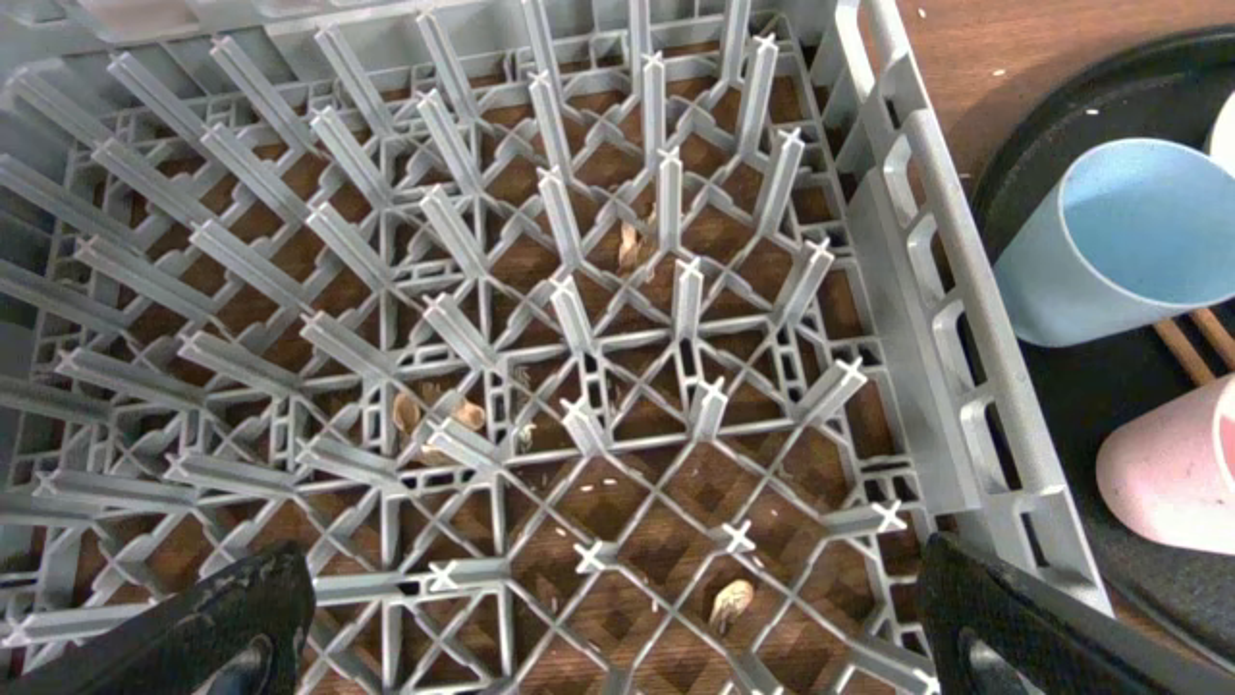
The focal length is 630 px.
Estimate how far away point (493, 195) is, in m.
0.372
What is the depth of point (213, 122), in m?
0.396
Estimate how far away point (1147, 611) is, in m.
0.276
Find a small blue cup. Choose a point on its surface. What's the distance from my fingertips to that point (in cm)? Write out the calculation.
Where the fingertips would meet: pixel (613, 570), depth ~ 9.5 cm
Small blue cup: pixel (1116, 259), depth ~ 29.9 cm
Forward = object depth - fingertip depth = 29.9 - 9.5 = 20.4 cm
Right of the fingertips ~ 24.0 cm
Down from the fingertips ~ -7.7 cm
Distance = sqrt(forward**2 + right**2 + down**2) = sqrt(20.4**2 + 24.0**2 + (-7.7)**2) = 32.4 cm
